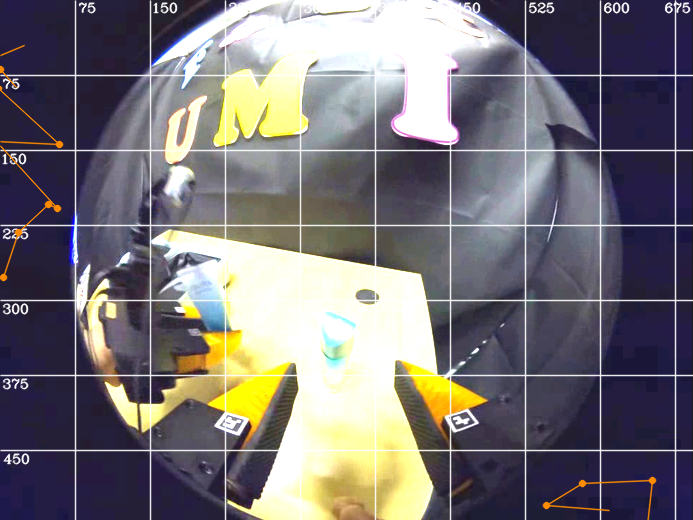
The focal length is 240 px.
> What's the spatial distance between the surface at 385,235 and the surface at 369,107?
About 41.8 centimetres
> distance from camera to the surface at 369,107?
About 51.1 centimetres
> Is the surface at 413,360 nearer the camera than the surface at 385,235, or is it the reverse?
The surface at 413,360
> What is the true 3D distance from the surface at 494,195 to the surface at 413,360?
About 54.7 centimetres
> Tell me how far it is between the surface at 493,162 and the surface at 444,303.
About 54.6 centimetres
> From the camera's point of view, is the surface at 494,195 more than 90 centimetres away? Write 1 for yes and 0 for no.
0
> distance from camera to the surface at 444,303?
About 76.0 centimetres
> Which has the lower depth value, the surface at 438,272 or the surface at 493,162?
The surface at 493,162
